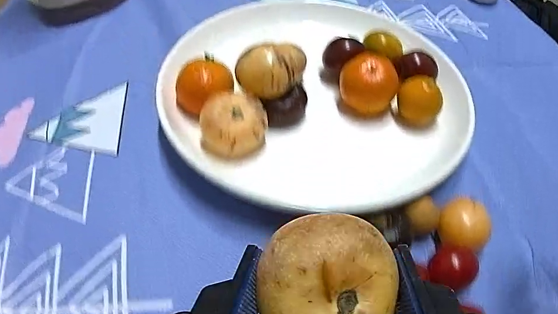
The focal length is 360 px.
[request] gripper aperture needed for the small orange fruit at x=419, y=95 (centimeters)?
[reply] 3.6 centimeters.
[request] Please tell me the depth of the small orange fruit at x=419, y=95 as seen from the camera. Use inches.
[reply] 10.6 inches.
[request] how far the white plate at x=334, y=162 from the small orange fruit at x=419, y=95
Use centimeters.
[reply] 8.4 centimeters.
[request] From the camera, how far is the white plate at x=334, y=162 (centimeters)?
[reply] 26.0 centimeters.
